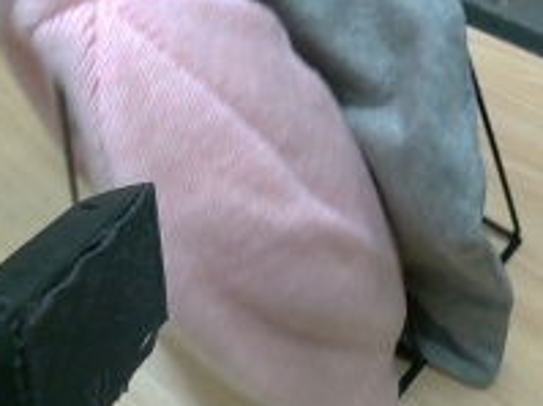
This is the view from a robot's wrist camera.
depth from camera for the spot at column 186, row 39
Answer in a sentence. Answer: The camera is 15.4 cm from the spot at column 186, row 39.
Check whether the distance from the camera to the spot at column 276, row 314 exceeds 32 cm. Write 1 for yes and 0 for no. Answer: 0
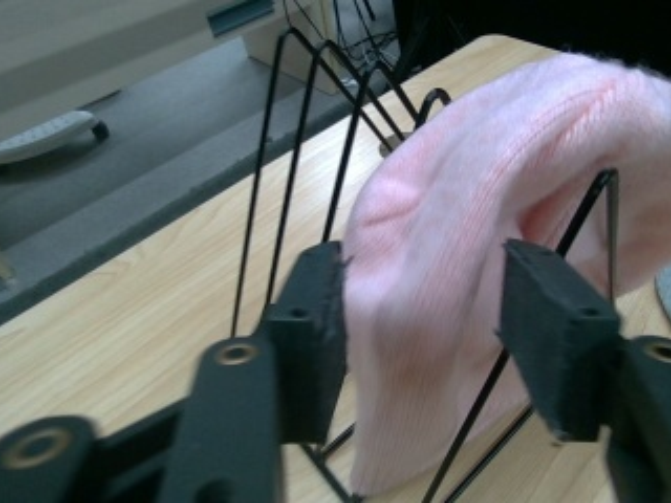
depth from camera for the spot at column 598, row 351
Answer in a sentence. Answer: The camera is 6.9 cm from the spot at column 598, row 351.
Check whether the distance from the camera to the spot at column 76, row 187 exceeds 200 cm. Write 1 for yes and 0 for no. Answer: 0
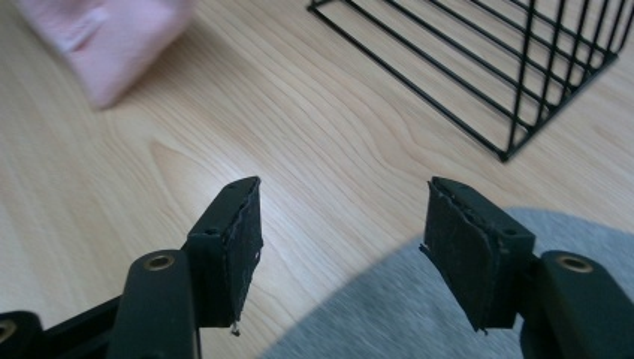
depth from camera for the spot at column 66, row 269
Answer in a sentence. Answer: The camera is 15.1 cm from the spot at column 66, row 269.
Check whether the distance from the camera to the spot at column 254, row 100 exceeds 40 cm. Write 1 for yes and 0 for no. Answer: 0
